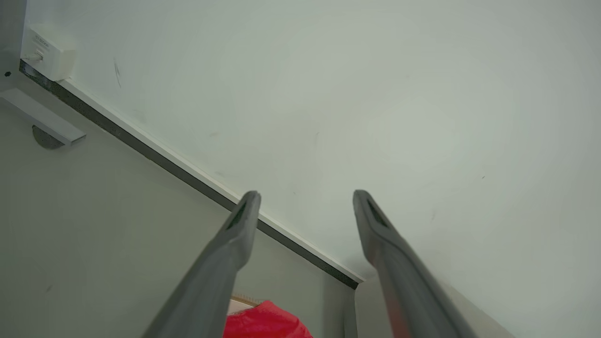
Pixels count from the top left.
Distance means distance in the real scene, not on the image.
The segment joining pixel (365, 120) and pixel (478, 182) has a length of 36.8 centimetres.
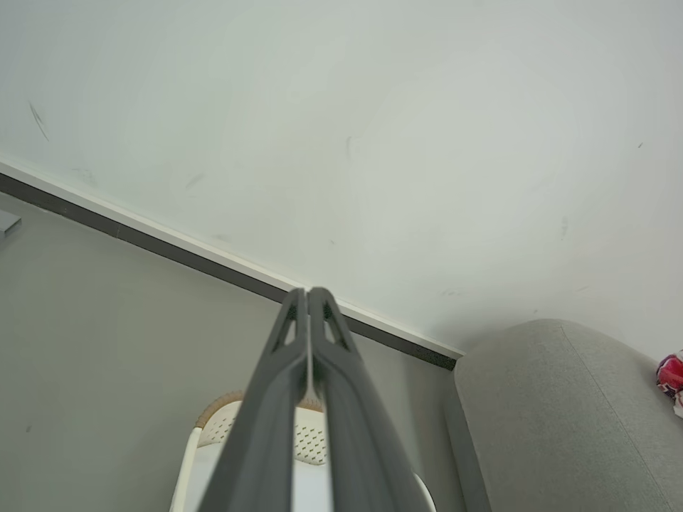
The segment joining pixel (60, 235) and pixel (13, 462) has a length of 39.5 centimetres.
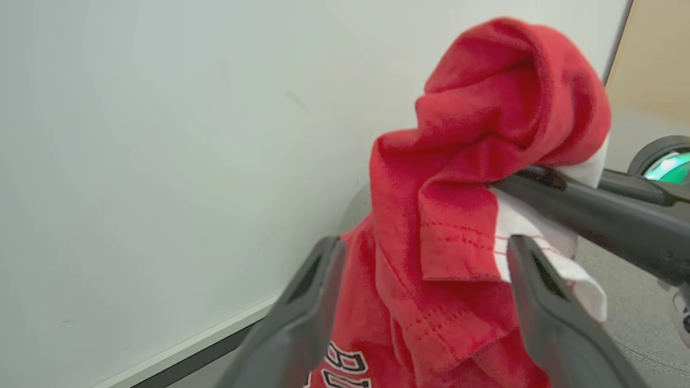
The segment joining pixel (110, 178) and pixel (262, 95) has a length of 22.1 centimetres.
